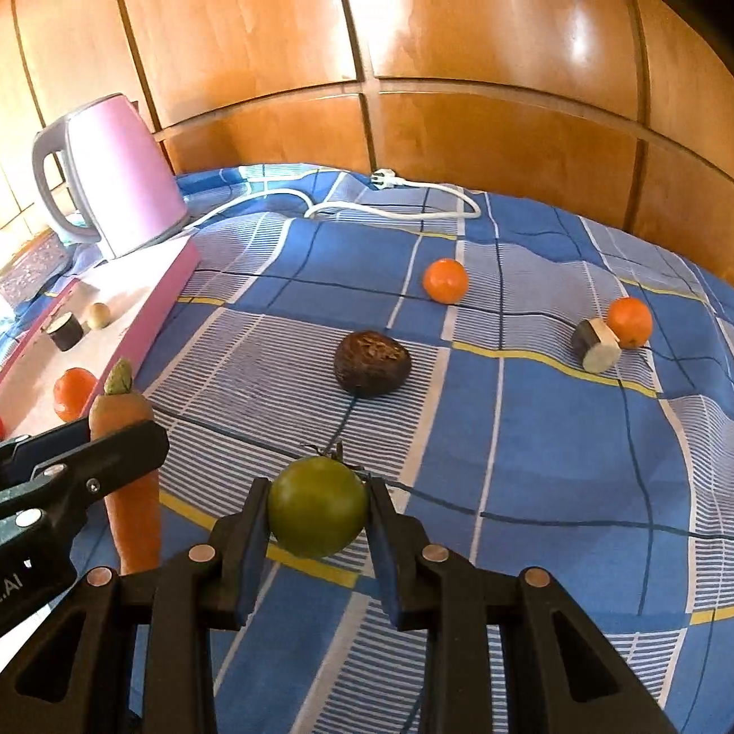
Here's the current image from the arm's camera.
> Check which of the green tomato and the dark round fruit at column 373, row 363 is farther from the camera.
dark round fruit
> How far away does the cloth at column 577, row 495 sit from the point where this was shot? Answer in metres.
0.127
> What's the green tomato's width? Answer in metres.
0.031
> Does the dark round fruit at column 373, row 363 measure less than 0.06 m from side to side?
Yes.
